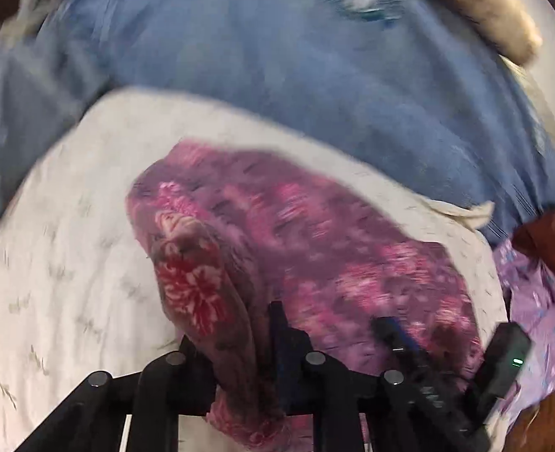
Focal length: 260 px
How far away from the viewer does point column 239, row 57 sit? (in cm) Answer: 33.5 cm
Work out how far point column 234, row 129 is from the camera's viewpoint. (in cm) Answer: 36.4 cm
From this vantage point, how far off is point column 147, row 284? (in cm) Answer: 19.1 cm
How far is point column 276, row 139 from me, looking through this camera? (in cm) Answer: 38.9 cm
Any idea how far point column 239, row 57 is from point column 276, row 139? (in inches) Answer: 5.7 in
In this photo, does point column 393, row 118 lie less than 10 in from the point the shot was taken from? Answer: No
